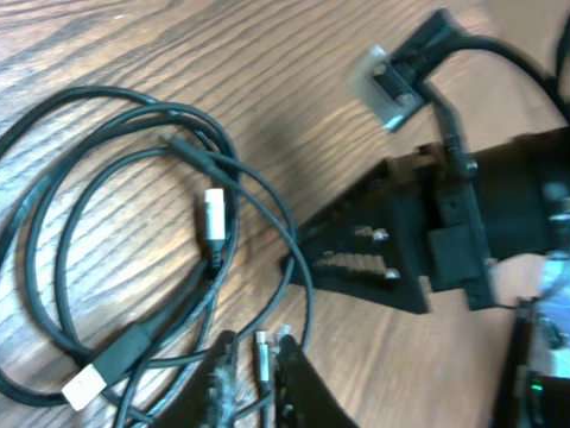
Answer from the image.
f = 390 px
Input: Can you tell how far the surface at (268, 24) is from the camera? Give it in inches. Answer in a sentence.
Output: The camera is separated from the surface at (268, 24) by 11.6 in.
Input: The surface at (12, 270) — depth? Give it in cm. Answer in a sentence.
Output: The camera is separated from the surface at (12, 270) by 15.1 cm.
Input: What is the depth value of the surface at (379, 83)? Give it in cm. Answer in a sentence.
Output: The surface at (379, 83) sits 18.5 cm from the camera.
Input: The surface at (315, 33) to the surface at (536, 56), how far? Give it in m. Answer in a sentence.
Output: Measured point to point, the surface at (315, 33) and the surface at (536, 56) are 0.609 m apart.
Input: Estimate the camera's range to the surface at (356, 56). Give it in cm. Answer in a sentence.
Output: The camera is separated from the surface at (356, 56) by 37.5 cm.
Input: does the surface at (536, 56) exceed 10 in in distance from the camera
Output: yes
